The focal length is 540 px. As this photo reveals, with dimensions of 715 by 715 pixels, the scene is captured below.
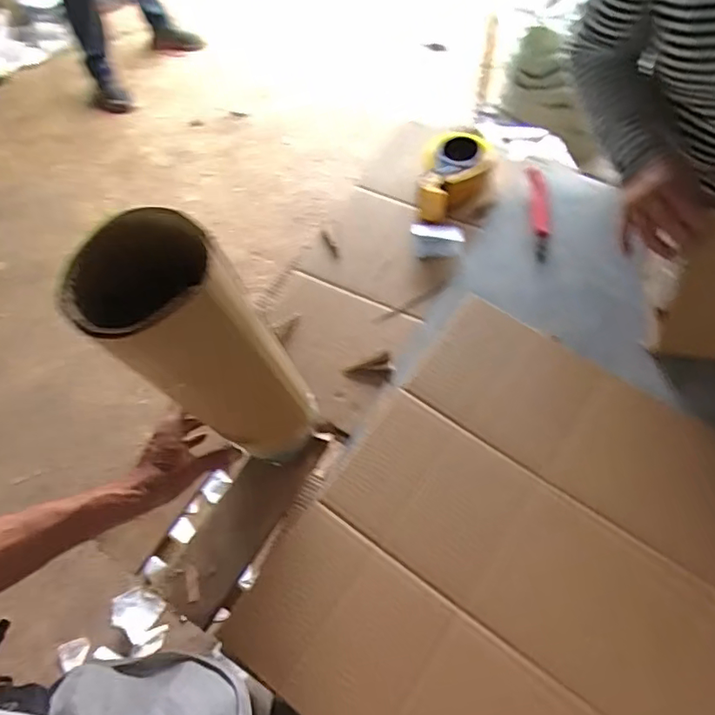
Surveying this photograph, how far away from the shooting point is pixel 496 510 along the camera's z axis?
2.227 feet

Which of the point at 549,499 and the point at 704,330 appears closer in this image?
the point at 549,499

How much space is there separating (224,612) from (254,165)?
5.828ft

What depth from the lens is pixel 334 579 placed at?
2.140 ft

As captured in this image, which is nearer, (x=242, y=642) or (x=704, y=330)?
(x=242, y=642)

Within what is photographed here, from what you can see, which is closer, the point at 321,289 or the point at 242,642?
the point at 242,642

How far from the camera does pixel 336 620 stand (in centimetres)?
63.1

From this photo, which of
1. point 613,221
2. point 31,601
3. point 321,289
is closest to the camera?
point 613,221

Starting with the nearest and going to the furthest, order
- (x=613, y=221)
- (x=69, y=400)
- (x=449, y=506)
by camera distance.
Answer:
(x=449, y=506) → (x=613, y=221) → (x=69, y=400)

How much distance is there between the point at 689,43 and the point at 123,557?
3.165 feet

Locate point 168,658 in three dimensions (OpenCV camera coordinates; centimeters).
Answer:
(-18.4, 29.4, 52.5)

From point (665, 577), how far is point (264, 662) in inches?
18.72

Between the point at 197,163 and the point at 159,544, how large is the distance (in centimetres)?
186.3

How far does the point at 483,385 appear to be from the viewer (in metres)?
0.76

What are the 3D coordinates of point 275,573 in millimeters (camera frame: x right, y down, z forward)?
(-102, 268, 669)

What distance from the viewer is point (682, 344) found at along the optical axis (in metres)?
0.80

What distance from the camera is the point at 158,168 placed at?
2.33 m

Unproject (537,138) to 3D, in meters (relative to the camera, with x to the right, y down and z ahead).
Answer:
(0.478, -0.579, 1.427)

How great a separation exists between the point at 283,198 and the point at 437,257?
1.31 m

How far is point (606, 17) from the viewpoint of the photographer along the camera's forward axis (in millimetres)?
711

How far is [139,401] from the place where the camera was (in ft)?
5.40

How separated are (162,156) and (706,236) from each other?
89.43 inches

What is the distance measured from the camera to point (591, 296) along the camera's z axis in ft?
2.64
